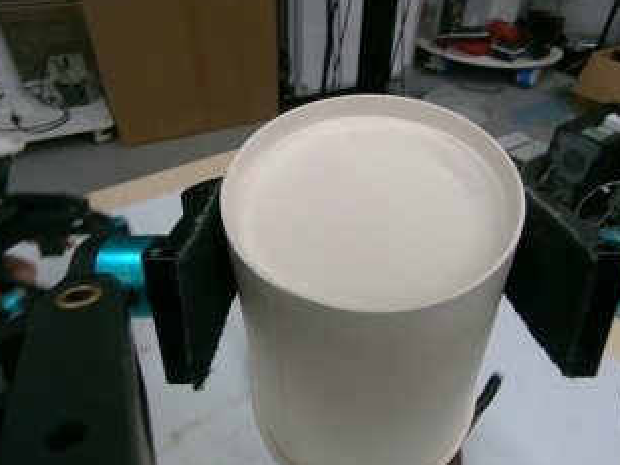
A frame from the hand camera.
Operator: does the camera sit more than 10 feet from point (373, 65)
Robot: No.
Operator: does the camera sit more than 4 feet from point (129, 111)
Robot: Yes.
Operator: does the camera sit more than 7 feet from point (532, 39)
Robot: Yes.
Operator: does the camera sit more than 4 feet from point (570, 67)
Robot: Yes.
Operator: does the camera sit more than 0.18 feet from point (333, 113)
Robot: Yes.
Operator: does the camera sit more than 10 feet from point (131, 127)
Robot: No.
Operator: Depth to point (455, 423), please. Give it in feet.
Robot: 0.4
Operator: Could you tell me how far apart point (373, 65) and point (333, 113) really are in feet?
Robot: 4.8
